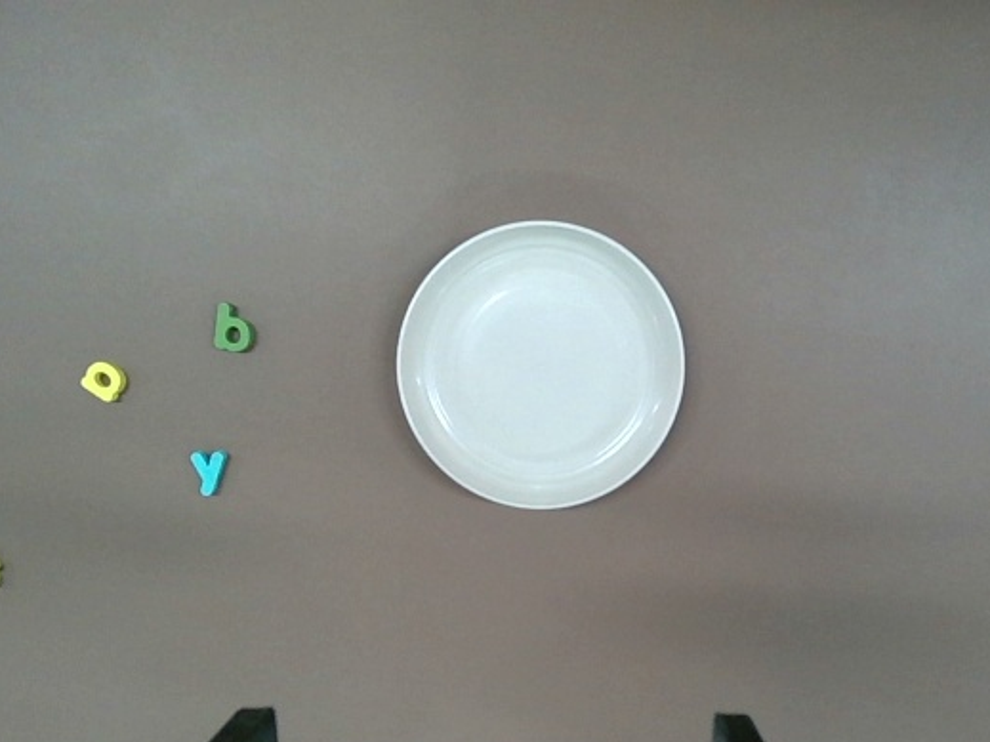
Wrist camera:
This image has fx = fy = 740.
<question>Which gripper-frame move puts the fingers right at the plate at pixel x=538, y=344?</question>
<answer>Right by 0.2 in; up by 3.9 in; forward by 14.8 in.</answer>
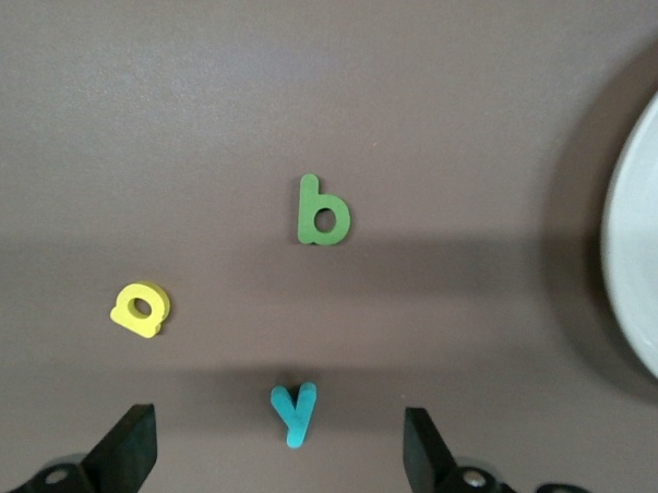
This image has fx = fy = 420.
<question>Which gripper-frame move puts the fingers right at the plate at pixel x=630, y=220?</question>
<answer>Right by 6.1 in; up by 3.0 in; forward by 1.2 in.</answer>
